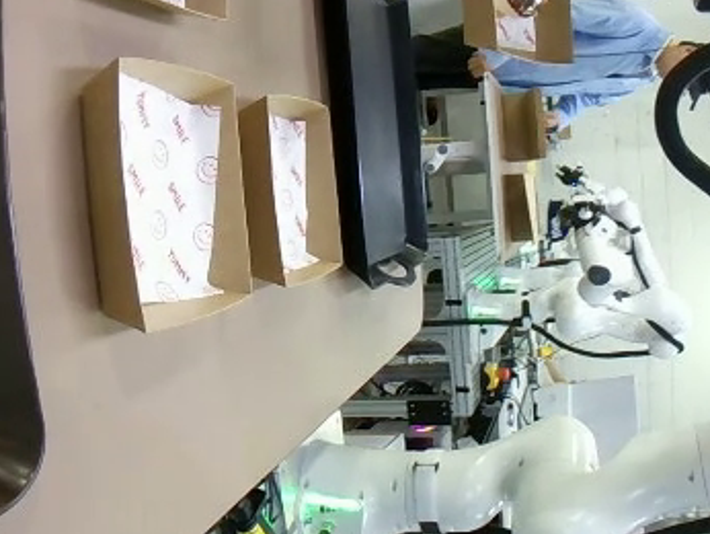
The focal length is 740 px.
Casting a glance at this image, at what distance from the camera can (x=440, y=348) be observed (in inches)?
96.61

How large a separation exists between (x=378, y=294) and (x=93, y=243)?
1.775 ft

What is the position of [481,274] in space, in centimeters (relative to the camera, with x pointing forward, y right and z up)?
(269.6, 46.1, -2.3)

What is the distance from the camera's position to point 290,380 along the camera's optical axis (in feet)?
2.087

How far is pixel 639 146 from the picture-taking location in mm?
4424

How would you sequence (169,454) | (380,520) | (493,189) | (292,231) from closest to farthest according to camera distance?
(169,454) < (292,231) < (380,520) < (493,189)

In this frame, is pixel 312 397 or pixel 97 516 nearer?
pixel 97 516

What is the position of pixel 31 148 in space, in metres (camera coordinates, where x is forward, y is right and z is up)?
(0.347, -0.161, 0.062)

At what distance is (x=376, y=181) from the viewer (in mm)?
852

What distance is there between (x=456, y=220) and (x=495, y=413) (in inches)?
28.40

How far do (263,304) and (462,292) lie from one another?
1.822 meters

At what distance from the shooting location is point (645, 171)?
14.468 ft

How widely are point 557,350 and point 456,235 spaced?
2.604 feet

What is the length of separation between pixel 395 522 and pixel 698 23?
4076mm

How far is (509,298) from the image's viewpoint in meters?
2.737

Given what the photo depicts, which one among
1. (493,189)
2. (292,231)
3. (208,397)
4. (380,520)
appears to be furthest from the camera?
(493,189)

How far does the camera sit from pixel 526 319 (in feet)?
8.844

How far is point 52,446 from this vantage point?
0.342m

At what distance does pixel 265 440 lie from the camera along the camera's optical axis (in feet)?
1.885

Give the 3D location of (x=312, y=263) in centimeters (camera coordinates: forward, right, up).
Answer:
(67.0, -3.8, 0.3)

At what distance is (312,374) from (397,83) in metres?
0.448

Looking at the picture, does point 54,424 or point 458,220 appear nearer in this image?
point 54,424

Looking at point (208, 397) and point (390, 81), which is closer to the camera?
point (208, 397)
